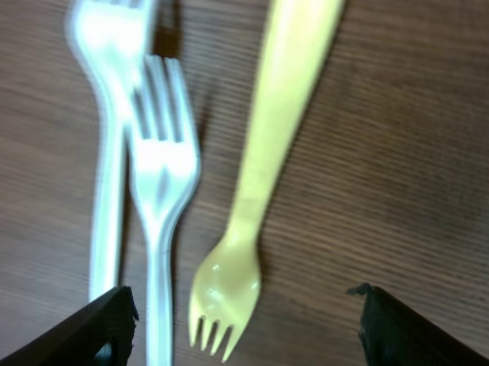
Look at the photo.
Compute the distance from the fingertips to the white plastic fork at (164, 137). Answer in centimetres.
7 centimetres
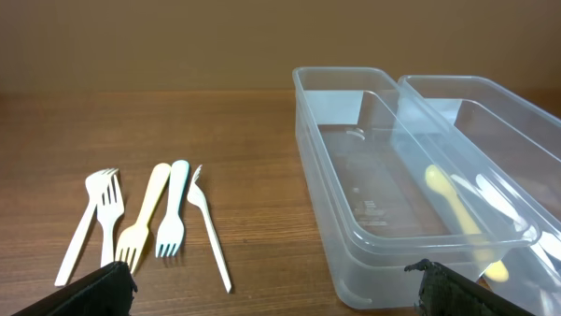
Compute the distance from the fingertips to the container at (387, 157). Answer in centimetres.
37 centimetres
